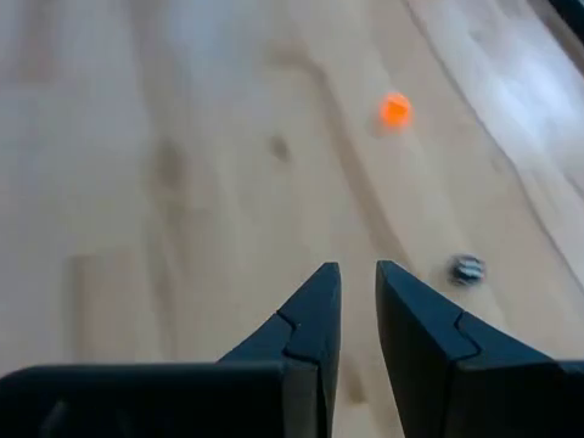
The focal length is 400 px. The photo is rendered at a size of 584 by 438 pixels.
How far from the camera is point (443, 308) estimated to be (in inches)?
2.94

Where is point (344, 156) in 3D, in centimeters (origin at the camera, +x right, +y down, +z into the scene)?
(3.5, -4.0, 25.3)

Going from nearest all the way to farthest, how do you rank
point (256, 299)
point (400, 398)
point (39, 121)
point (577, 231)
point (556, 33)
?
point (400, 398) < point (256, 299) < point (577, 231) < point (39, 121) < point (556, 33)

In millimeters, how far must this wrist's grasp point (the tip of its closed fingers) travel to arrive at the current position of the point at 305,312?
37

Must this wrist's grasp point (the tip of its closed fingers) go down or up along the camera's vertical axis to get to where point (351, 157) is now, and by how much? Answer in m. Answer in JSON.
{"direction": "up", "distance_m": 0.058}

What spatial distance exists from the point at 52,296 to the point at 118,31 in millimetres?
195

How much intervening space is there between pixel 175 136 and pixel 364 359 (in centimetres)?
17.4

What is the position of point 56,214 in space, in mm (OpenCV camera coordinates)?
(-129, -2, 230)

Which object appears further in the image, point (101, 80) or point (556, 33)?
point (556, 33)

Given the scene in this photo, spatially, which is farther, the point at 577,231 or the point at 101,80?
the point at 101,80

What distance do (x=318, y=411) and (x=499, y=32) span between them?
0.357m

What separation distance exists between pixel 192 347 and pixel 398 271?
13.8cm

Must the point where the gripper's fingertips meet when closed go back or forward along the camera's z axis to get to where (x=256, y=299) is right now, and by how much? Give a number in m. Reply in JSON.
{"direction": "forward", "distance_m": 0.103}

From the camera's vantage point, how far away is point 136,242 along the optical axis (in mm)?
224

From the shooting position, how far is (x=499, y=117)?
0.896 feet

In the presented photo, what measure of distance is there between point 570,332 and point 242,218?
0.195 meters

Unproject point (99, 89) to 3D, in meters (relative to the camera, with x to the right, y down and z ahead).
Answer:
(-0.126, -0.085, 0.271)

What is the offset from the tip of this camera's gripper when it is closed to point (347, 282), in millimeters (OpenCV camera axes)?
(10, 17, 108)

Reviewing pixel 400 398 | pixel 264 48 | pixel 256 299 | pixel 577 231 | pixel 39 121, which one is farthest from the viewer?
pixel 264 48

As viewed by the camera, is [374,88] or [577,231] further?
[374,88]

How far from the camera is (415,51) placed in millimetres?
300

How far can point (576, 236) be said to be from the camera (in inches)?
9.13

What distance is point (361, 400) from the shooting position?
0.624 feet

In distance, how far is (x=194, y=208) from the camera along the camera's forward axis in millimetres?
234

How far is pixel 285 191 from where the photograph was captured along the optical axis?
0.789ft

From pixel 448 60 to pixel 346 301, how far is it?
210mm

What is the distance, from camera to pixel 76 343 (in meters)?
0.200
